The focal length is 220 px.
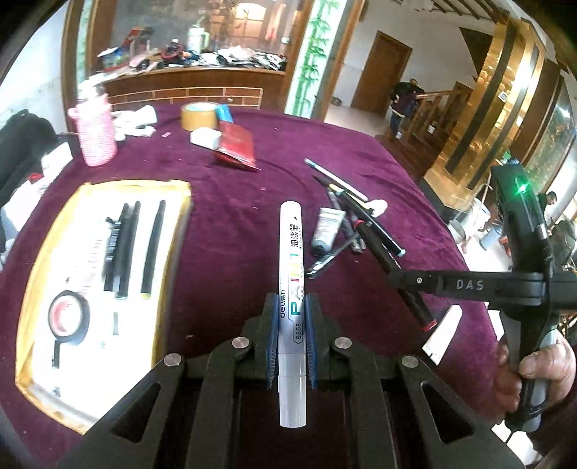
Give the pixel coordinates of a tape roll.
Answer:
[68,318]

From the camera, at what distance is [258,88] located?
0.94m

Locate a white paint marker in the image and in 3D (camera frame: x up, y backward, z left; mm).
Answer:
(293,274), at (-17, -124, -2)

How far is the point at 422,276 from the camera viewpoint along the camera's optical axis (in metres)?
0.17

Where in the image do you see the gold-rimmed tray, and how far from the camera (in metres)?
[173, 231], 0.201 metres

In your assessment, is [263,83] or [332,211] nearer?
[332,211]

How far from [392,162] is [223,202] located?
499mm

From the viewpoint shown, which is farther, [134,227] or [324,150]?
[324,150]

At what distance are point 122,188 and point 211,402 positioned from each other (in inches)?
11.97

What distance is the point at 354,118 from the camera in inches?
134.68

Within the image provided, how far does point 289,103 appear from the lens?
3.830 ft

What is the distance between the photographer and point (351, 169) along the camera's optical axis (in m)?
0.47

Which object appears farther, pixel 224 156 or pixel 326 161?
pixel 326 161

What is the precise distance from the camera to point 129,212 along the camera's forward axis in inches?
9.28

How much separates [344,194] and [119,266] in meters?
0.34

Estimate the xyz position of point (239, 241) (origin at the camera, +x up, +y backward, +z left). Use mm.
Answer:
(4, -274, 62)

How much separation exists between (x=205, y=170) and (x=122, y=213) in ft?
0.55

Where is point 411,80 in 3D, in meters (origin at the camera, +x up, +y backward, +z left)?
(2.253, -2.076, -1.674)

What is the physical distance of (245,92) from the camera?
37.20 inches

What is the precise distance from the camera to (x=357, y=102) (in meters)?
3.80
